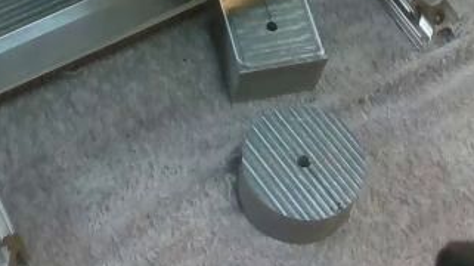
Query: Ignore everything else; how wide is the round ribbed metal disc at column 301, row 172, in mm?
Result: Looks like 47 mm.
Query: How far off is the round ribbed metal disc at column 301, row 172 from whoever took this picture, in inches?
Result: Looks like 14.0 in.
